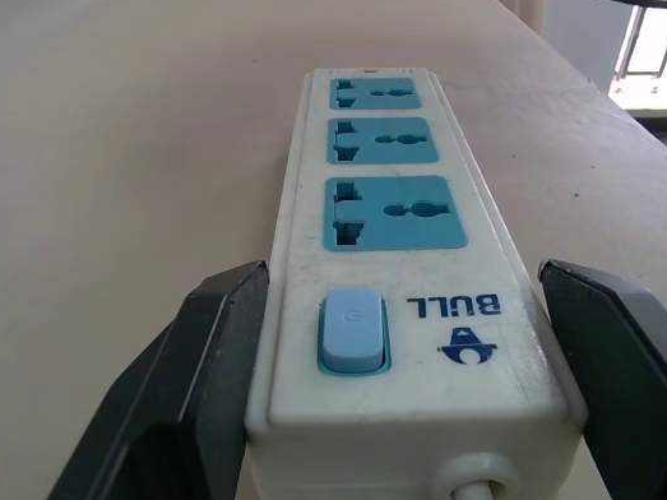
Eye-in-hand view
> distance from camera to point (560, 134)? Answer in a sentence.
Point (560, 134) appears at a camera distance of 24.1 cm.
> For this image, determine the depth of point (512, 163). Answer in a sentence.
Point (512, 163) has a depth from the camera of 22.1 cm.
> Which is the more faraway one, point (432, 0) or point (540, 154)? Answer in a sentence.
When point (432, 0) and point (540, 154) are compared by camera distance, the farther is point (432, 0).
